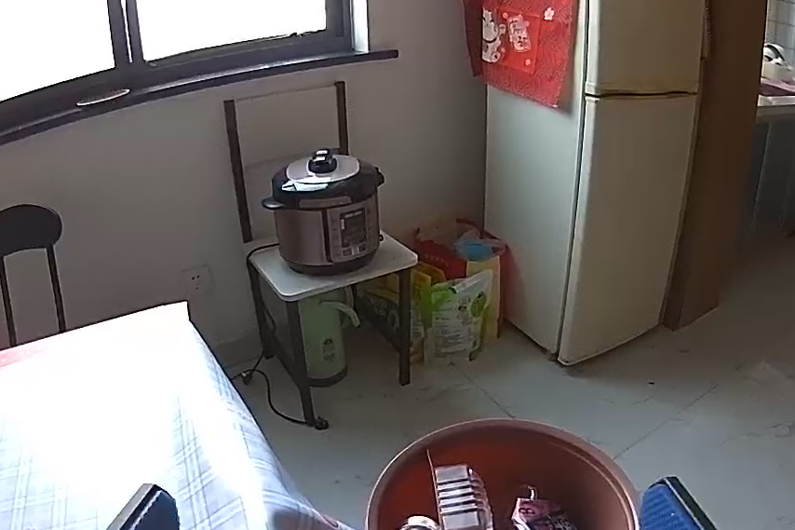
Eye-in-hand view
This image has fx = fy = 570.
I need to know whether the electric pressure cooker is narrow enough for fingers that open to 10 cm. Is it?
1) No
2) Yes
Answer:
1) No
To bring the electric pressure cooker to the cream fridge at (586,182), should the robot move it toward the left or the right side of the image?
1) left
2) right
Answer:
2) right
